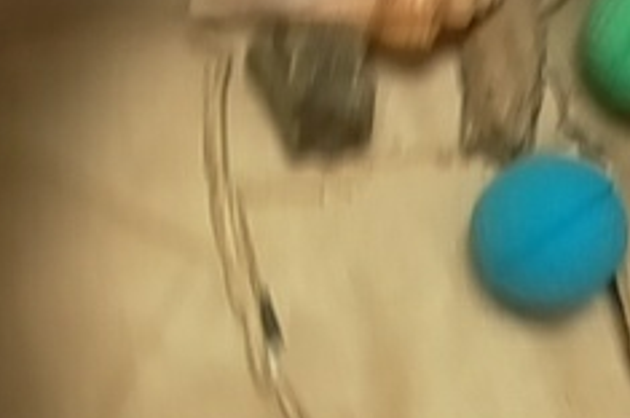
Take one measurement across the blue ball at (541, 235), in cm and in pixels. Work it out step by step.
Real size ≈ 3.8 cm
Edge pixels: (470, 235), (625, 235)
Size in pixels = 625 − 470 = 155 px
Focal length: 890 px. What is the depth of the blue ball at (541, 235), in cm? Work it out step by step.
Depth = focal length × real size ÷ size in pixels = 890 × 3.8 ÷ 155 = 21.8 cm
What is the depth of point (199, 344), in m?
0.239
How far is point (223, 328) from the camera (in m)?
0.239
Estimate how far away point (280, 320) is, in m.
0.240
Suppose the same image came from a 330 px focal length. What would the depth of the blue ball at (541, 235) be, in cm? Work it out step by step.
Depth = focal length × real size ÷ size in pixels = 330 × 3.8 ÷ 155 = 8.1 cm
